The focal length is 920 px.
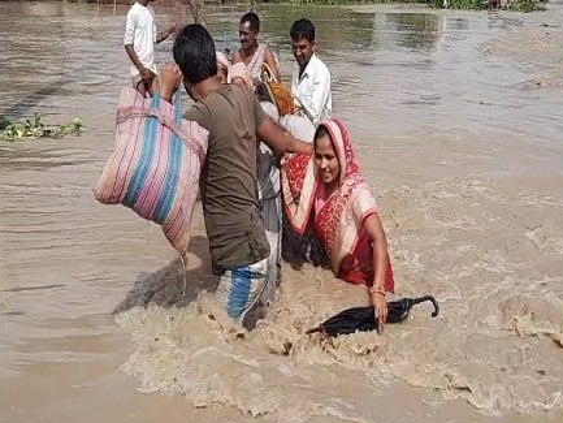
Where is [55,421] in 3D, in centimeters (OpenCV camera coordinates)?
(-93, 86, 380)

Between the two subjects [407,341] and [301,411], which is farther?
[407,341]

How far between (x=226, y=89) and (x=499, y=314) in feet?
6.86

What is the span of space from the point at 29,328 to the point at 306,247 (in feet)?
5.22

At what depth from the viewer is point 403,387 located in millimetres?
4228

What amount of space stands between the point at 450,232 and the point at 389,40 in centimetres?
1816

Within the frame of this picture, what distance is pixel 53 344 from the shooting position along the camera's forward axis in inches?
180

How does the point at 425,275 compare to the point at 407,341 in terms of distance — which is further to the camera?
the point at 425,275

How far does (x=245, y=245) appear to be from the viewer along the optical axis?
4.18m

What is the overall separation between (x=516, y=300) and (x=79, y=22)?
76.3 feet

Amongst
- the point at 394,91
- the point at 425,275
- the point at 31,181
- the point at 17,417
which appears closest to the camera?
the point at 17,417

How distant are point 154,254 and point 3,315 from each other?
1.31 m

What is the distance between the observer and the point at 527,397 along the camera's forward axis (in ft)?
13.5

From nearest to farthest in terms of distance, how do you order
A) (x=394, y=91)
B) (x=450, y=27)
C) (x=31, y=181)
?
(x=31, y=181) < (x=394, y=91) < (x=450, y=27)

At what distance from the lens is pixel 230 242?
419 centimetres

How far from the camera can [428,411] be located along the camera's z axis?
4.00m

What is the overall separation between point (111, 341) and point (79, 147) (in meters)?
4.87

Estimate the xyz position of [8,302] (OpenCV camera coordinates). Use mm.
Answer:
(-1507, 502, 5088)

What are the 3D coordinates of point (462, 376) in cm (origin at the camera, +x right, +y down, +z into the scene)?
(84, 77, 428)

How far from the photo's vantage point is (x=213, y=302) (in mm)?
4372

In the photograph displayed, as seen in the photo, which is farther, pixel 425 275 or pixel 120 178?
pixel 425 275

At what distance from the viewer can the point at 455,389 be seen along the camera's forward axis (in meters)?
4.21

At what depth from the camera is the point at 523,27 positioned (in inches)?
1233
